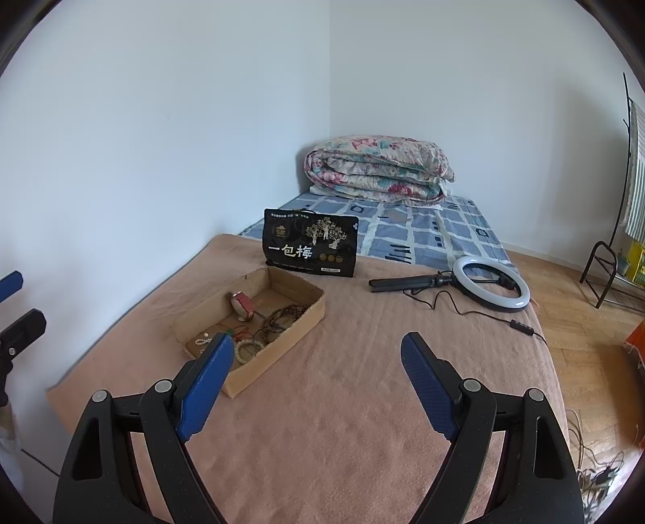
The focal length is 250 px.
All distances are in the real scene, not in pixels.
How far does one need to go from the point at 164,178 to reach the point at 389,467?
754 mm

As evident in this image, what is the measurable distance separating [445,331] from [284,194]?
950 millimetres

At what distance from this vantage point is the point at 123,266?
18.36 inches

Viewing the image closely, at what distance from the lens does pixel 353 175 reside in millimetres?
1154

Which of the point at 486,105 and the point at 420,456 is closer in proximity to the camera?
the point at 420,456

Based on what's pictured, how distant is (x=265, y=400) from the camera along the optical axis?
333 mm

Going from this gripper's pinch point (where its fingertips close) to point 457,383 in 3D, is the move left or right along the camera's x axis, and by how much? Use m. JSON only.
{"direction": "right", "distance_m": 0.048}

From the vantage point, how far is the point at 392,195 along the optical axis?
1.139 meters

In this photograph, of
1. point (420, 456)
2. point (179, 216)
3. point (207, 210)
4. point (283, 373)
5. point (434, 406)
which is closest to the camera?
point (434, 406)

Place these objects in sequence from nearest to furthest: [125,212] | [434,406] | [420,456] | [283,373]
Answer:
[434,406] → [420,456] → [283,373] → [125,212]

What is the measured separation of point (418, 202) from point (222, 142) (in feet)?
3.002

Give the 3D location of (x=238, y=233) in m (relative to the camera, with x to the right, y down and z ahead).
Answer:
(-0.293, -0.130, 0.887)

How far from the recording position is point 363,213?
103.7 centimetres

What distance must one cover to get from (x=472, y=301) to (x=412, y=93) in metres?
1.375

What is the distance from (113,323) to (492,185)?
197.6cm

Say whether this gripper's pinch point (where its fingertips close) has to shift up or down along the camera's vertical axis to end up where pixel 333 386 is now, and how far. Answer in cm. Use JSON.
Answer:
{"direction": "down", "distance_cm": 14.7}

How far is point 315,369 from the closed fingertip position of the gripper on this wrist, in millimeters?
286

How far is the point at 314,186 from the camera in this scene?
1.256 metres

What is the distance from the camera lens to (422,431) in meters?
0.275

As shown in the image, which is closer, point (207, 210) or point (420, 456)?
point (420, 456)

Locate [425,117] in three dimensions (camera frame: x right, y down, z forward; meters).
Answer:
(0.683, -0.944, 1.245)

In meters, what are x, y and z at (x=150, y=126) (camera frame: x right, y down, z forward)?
(-0.407, -0.346, 0.433)

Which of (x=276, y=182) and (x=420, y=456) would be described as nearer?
(x=420, y=456)

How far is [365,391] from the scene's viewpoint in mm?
345

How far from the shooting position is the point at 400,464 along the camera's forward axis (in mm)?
238

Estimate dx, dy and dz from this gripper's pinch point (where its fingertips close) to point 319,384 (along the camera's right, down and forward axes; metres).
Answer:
(0.002, 0.145, 0.229)

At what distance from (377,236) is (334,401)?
62.3 cm
